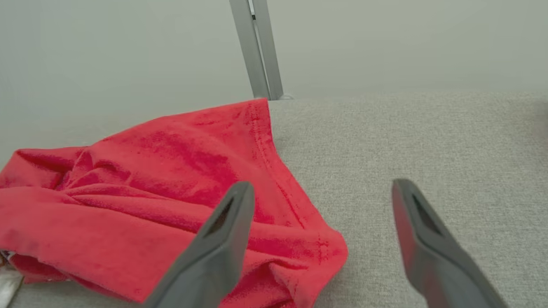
Work out how far pixel (299, 11) is from the camera's viewpoint. (in cm)
Approx. 72.1cm

Checking: how far is pixel (441, 126) from pixel (437, 75)? (in cm)
Approx. 45.5cm

does pixel (148, 69) exceed 210cm in distance from the camera
Write 1 for yes and 0 for no.
0

how far away is pixel (437, 75) from the camera in this shot
(in cm)
Approx. 72.9cm

